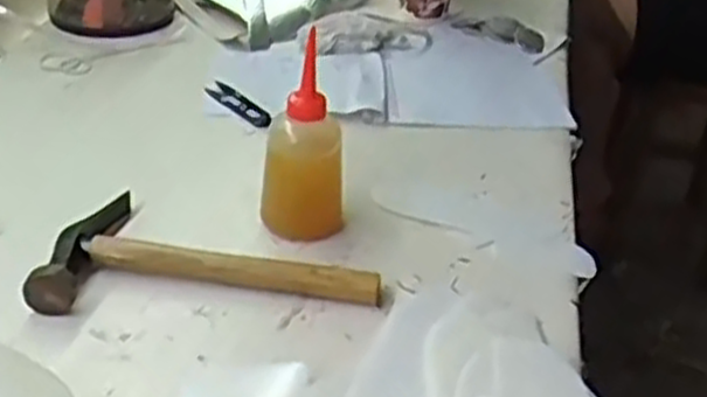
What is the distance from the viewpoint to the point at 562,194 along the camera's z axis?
2.650ft

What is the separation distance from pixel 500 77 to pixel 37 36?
49.5 centimetres

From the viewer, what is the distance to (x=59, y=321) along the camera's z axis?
0.638 m

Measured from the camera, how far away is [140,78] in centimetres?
95.9

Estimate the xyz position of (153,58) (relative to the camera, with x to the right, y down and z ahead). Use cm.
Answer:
(-21.4, -15.0, 98.7)

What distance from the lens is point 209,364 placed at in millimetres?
614

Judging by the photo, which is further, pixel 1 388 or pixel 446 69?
pixel 446 69

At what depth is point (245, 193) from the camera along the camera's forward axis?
80.1 centimetres

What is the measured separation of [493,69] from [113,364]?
0.553 m

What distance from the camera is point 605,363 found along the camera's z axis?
5.227 ft

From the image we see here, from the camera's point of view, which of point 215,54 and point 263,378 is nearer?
point 263,378

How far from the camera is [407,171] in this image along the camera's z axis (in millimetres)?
815

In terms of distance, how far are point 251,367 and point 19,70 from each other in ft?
1.649

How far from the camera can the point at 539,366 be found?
1.955ft

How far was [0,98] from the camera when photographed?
910 millimetres

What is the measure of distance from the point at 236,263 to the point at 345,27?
40.8 centimetres

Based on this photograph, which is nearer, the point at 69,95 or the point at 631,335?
the point at 69,95

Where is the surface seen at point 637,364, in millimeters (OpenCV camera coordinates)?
(499, 293, 1604)

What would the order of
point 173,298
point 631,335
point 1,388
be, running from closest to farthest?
point 1,388, point 173,298, point 631,335

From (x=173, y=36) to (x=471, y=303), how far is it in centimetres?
51.3

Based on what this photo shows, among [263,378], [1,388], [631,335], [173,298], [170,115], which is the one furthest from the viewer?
[631,335]

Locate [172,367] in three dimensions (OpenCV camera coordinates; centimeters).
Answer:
(-11.9, 11.1, 61.0)

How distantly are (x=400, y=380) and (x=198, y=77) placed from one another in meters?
0.477
